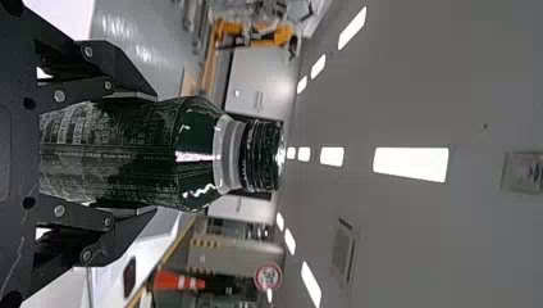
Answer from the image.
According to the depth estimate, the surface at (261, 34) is 4.8 m from the camera.
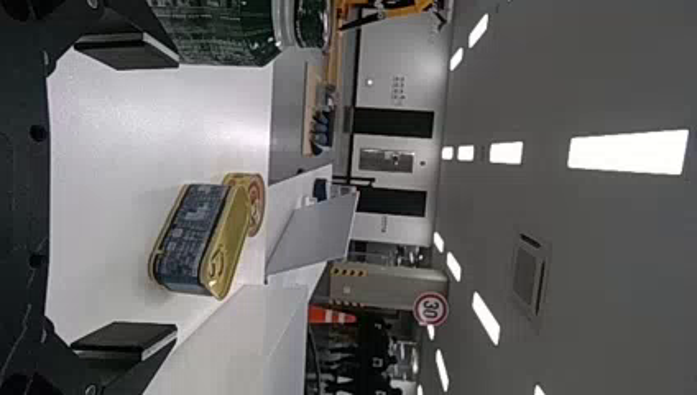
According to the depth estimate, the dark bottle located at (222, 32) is 0.2 m from the camera.
